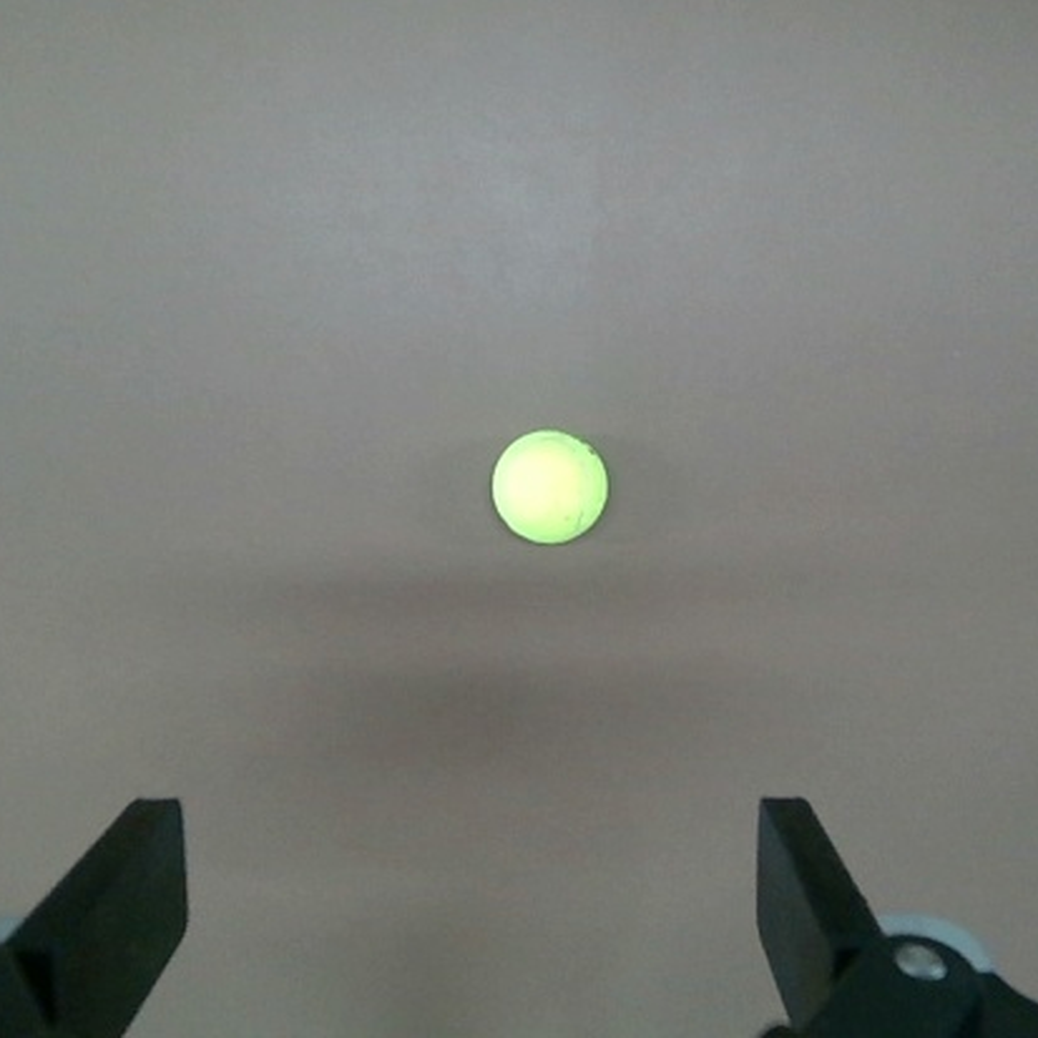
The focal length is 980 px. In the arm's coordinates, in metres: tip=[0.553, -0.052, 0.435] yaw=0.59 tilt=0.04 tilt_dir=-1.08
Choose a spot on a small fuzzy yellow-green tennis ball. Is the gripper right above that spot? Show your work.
Small fuzzy yellow-green tennis ball: pixel (546, 473)
Where the gripper would land: (520, 468)
Error right in the image ≈ 0.014 m
Error up in the image ≈ -0.004 m
Image right, in the arm's axes = (cos(yaw), sin(yaw)) = (cos(0.59), sin(0.59)) = (0.831, 0.556)
Image up, in the arm's axes = (-sin(yaw), cos(yaw)) = (-0.556, 0.831)
Move = error right × image right + error up × image up = 0.014 × (0.831, 0.556) + (-0.004) × (-0.556, 0.831) = (0.014, 0.004) m
Goal = tip + move = (0.553, -0.052) + (0.014, 0.004) = (0.567, -0.048) m
Length of the move = √(0.014² + 0.004²) = 0.015 m
Lined up (within 0.02 m)? 0.015 < 0.02, so yes
